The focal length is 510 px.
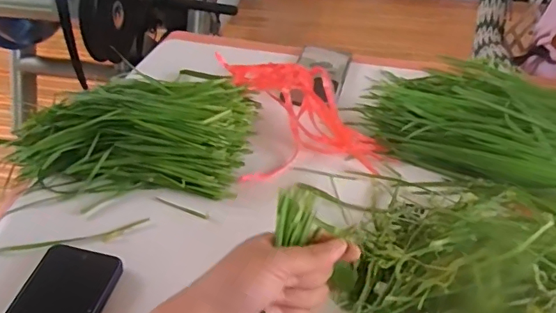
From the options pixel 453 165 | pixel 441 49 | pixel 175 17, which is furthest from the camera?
pixel 441 49

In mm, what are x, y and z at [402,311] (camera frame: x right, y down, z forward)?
(100, 127, 416)

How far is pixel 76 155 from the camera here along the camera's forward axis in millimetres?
553

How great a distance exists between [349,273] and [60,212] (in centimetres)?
30.7

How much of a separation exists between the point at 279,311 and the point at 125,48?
113.3 cm

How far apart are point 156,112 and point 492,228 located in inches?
14.50

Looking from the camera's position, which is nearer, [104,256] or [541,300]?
[541,300]

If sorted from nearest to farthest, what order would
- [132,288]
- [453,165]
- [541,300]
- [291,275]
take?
[291,275]
[541,300]
[132,288]
[453,165]

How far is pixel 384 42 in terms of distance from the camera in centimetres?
244.3

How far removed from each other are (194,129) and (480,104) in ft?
1.12

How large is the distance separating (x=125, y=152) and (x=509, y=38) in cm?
112.2

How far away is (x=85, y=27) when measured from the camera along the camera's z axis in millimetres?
1187

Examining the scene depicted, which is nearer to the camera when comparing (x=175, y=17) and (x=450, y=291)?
(x=450, y=291)

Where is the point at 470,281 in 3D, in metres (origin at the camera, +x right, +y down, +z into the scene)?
(0.152, 0.101, 0.413)

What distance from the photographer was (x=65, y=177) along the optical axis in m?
0.55

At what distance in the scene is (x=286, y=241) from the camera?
372mm

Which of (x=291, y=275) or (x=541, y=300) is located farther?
(x=541, y=300)

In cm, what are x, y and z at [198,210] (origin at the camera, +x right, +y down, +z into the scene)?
(-8.7, 5.9, 54.2)

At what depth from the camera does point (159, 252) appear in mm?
501

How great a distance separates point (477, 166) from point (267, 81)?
0.31 m

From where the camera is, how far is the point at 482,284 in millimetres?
411

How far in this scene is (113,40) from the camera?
4.123 feet

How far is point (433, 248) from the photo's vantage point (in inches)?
17.08
